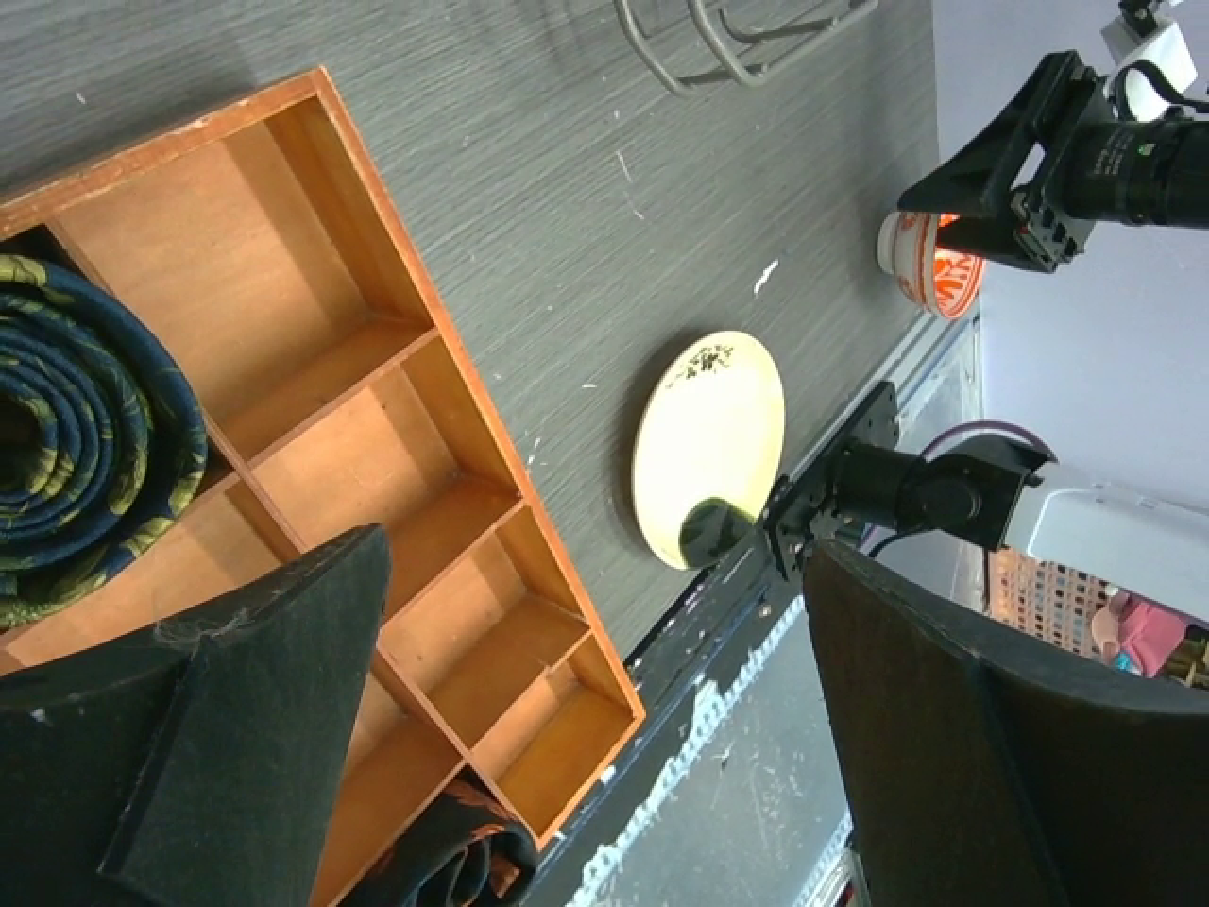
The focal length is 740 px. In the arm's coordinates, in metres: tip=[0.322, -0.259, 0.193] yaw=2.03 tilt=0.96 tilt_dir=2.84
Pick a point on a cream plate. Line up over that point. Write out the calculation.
Cream plate: pixel (711, 433)
Spot straight below the gripper: (309, 435)
Offset right in the image ≈ 0.281 m
Offset up in the image ≈ -0.047 m
Image right, in the arm's axes = (cos(yaw), sin(yaw)) = (cos(2.03), sin(2.03)) = (-0.443, 0.896)
Image up, in the arm's axes = (-sin(yaw), cos(yaw)) = (-0.896, -0.443)
Move = offset right × image right + offset up × image up = 0.281 × (-0.443, 0.896) + (-0.047) × (-0.896, -0.443) = (-0.082, 0.273) m
Goal = tip + move = (0.322, -0.259) + (-0.082, 0.273) = (0.240, 0.014) m
Distance to move = √((-0.082)² + 0.273²) = 0.285 m
Already lined up (within 0.02 m)? 0.285 ≥ 0.02, so no
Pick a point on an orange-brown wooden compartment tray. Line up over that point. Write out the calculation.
Orange-brown wooden compartment tray: pixel (246, 227)
Spot straight below the gripper: (309, 435)
Offset right in the image ≈ 0.002 m
Offset up in the image ≈ 0.067 m
Image right, in the arm's axes = (cos(yaw), sin(yaw)) = (cos(2.03), sin(2.03)) = (-0.443, 0.896)
Image up, in the arm's axes = (-sin(yaw), cos(yaw)) = (-0.896, -0.443)
Move = offset right × image right + offset up × image up = 0.002 × (-0.443, 0.896) + 0.067 × (-0.896, -0.443) = (-0.061, -0.028) m
Goal = tip + move = (0.322, -0.259) + (-0.061, -0.028) = (0.261, -0.287) m
Distance to move = √((-0.061)² + (-0.028)²) = 0.067 m
Already lined up (within 0.02 m)? 0.067 ≥ 0.02, so no
